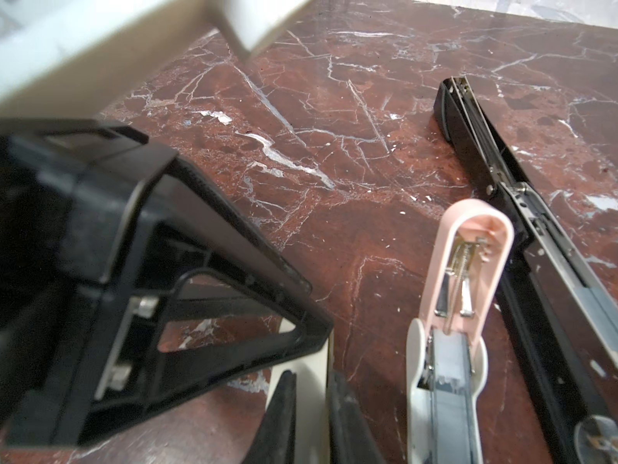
Let me know the depth of the spot at pixel (48, 276).
Answer: 1.9 inches
What's the as-the-crow-flies distance from the spot at pixel (97, 285) to the spot at pixel (199, 393)?
Answer: 1.8 inches
how far is the spot at pixel (255, 74) from the spot at pixel (51, 90) in real life
Answer: 13.2 inches
